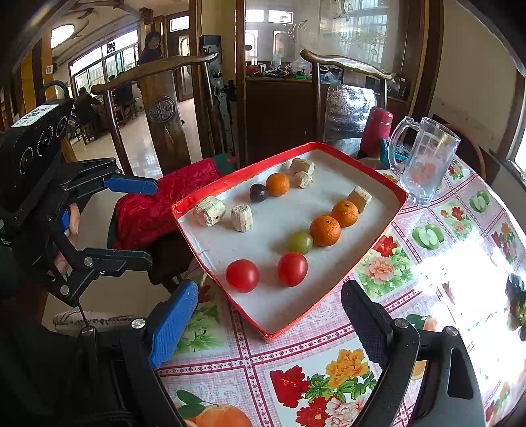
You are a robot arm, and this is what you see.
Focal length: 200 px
Q1. how wide would u say the red tomato @ (293,266) is
Use m. Round it.
A1. Approx. 0.03 meters.

Q2. Depth reading at the tray in m? Round it.
A2. Approx. 0.18 meters.

Q3. Distance of the red tomato @ (293,266) from the lens in m? Round it.
A3. Approx. 0.18 meters.

